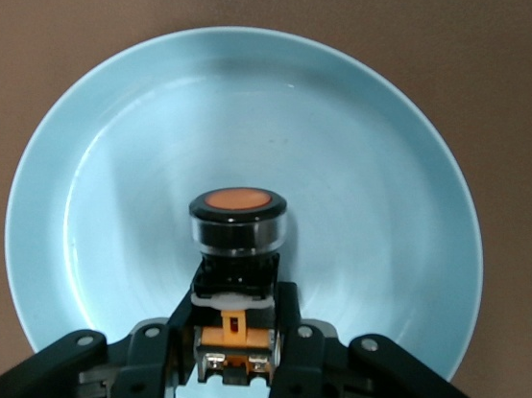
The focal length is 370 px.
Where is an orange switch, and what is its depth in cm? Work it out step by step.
Position in the image: (236, 246)
Endpoints: (238, 187), (238, 384)
Size in the image = 384 - 187 = 197 px
True size ≈ 6.8 cm
Distance = focal length * true size / size in the image = 370 * 6.8 / 197 = 12.8 cm
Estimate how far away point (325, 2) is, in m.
0.140
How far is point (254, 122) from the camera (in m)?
0.143
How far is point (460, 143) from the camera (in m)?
0.144
